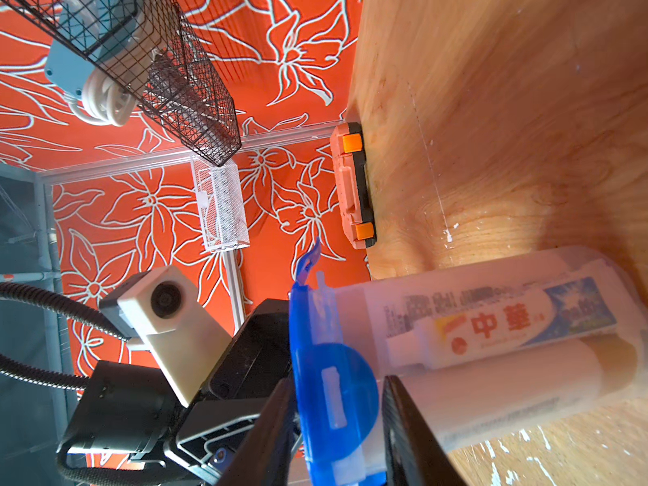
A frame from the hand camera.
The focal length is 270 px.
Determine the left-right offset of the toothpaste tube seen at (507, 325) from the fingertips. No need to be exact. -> Right: 7 cm.
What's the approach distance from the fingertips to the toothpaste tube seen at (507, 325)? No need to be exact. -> 2 cm.
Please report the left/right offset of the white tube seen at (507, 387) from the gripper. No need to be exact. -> Right: 6 cm.
